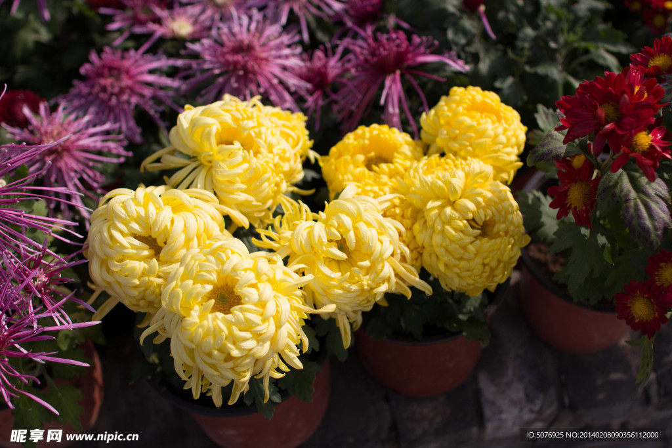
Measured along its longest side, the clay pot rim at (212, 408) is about 17.9 cm.
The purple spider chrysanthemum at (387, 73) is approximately 14.4 cm in width.
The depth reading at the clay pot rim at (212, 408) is 71.8 cm.
